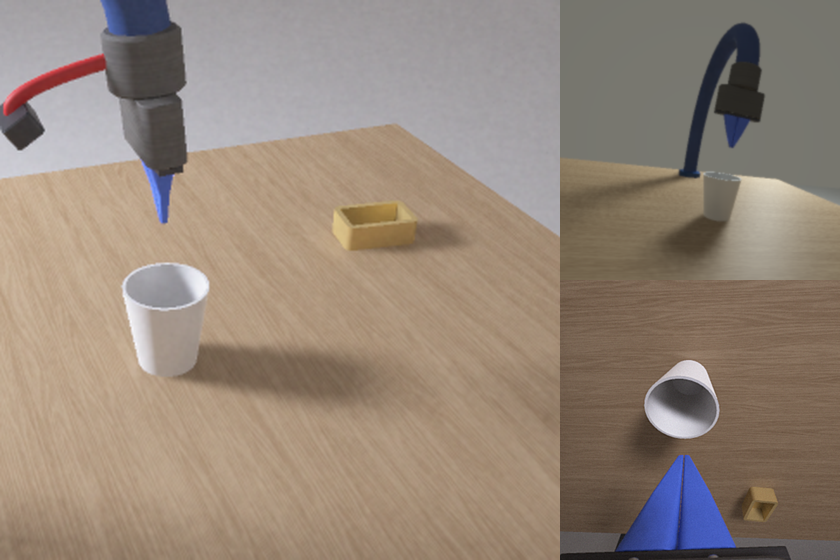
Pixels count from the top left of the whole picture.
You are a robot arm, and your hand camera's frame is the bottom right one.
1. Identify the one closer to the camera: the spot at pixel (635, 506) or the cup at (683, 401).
The cup at (683, 401)
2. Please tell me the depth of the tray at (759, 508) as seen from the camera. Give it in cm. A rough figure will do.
50 centimeters
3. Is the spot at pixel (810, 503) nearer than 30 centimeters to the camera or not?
No
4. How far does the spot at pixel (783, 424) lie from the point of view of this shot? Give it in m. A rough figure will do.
0.32 meters
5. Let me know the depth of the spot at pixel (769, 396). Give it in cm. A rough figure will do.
29 centimeters
